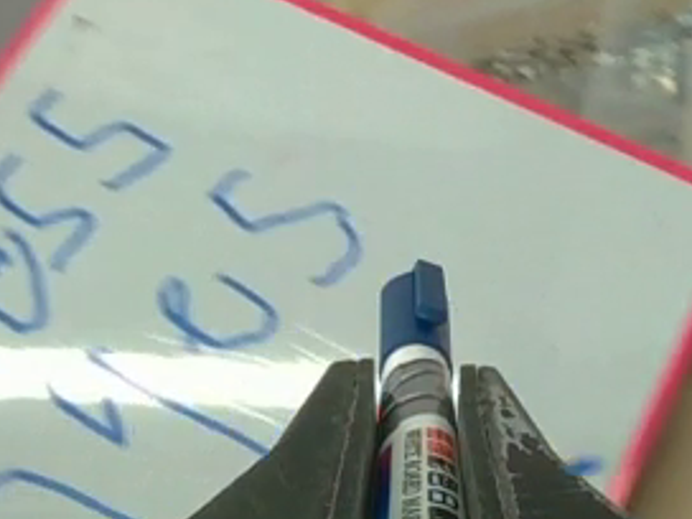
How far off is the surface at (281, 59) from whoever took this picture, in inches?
18
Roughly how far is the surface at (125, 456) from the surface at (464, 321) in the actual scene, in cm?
13
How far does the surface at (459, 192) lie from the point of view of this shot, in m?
0.42
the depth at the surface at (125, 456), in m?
0.40
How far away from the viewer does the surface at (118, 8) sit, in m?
0.47
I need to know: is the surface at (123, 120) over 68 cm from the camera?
nope
